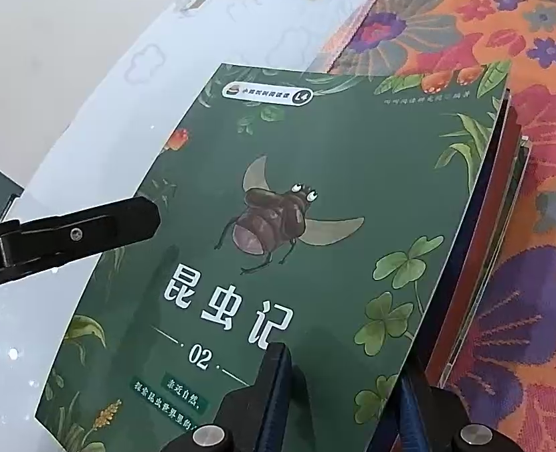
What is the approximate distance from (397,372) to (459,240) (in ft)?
0.152

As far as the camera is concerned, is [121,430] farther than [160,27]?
No

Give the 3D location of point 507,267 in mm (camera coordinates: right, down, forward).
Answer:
(97, 17, 154)

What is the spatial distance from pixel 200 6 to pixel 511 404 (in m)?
0.539

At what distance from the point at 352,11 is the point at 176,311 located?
0.290m

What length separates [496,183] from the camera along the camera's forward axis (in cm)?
13.5

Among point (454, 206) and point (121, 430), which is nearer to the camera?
point (454, 206)

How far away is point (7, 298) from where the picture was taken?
1.212 ft

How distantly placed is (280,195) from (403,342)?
0.080 metres

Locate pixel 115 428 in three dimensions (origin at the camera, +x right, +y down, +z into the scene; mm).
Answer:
(-74, 86, 156)

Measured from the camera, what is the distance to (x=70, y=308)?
0.996ft

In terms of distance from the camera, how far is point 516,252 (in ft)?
0.510

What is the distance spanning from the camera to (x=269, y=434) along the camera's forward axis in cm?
8.1

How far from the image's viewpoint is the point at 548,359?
0.129 m

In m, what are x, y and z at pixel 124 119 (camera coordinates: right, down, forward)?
(-0.166, -0.113, 0.408)

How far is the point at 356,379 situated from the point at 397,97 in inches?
4.47

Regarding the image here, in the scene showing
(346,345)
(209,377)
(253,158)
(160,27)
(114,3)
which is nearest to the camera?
(346,345)

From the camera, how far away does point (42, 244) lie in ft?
0.425

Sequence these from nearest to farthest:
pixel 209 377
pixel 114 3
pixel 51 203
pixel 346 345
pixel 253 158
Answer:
pixel 346 345
pixel 209 377
pixel 253 158
pixel 51 203
pixel 114 3

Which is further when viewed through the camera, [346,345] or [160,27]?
[160,27]

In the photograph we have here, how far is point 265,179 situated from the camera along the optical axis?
174mm

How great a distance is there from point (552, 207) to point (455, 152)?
0.223 feet

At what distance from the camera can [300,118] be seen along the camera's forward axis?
0.183 m
